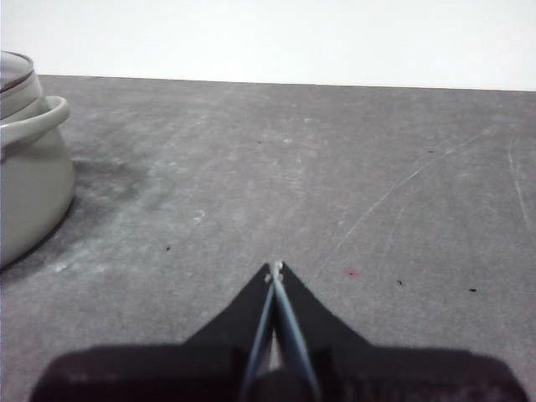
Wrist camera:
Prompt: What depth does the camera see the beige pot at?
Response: Somewhere near 30.2cm.

